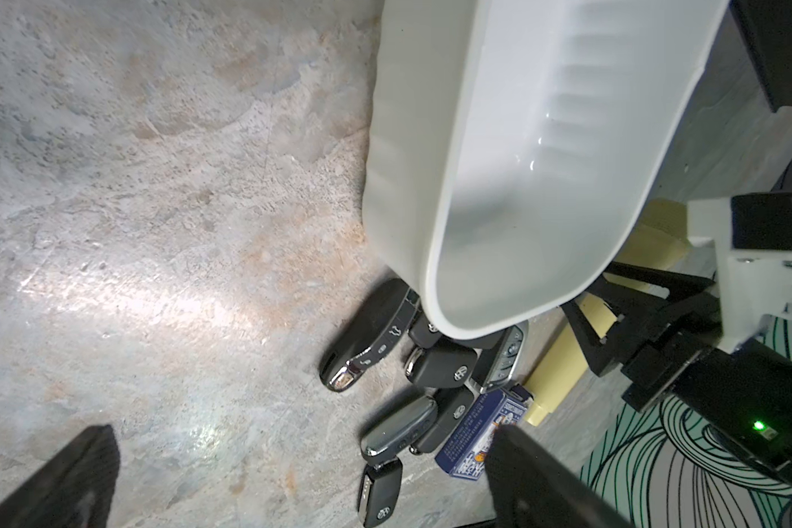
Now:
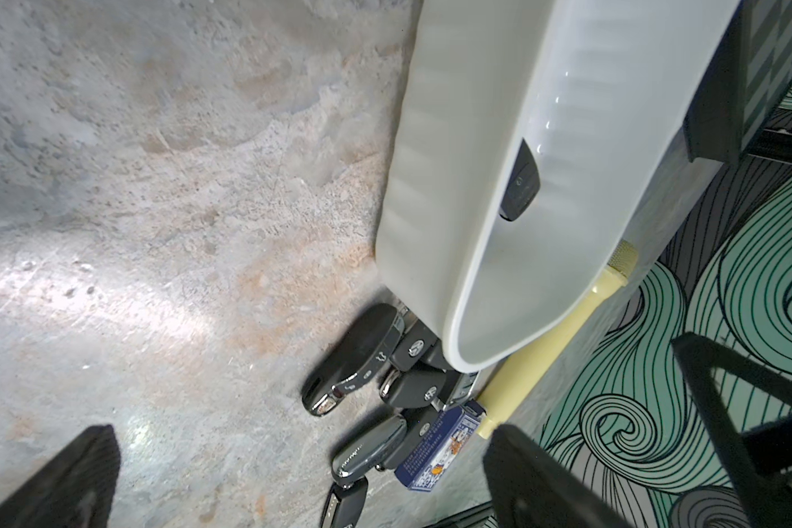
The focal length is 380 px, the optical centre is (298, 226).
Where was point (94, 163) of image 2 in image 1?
[93, 151]
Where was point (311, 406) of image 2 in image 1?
[327, 381]
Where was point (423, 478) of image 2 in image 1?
[465, 465]
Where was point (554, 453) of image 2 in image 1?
[633, 449]
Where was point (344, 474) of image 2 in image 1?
[372, 453]
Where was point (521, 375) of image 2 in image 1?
[571, 359]
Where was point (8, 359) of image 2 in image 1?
[38, 327]
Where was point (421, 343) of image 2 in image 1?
hidden
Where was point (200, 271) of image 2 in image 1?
[201, 247]
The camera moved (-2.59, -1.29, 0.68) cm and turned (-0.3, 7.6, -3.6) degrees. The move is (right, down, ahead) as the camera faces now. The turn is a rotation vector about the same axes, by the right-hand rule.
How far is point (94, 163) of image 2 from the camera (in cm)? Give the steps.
Same point in image 1: (93, 151)
Lens distortion: small
Corrected for the turn = (93, 151) rotated by (0.3, -7.6, 3.6) degrees = (28, 127)
Parallax in x = 28 - 94 = -66 px
Pixels from centre = 28 - 298 = -270 px
Depth = (focal length * move right - pixels from centre * move ahead) / parallax = (380 * (-2.59) - (-270) * 0.68) / (-66) = (-984.2 - (-183.6)) / (-66) = -800.6 / (-66) = 12.1 cm
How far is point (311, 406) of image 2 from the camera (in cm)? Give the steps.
Same point in image 1: (327, 381)
Lens distortion: small, but non-square pixels can throw off triangulation
Depth ~ 22.4 cm
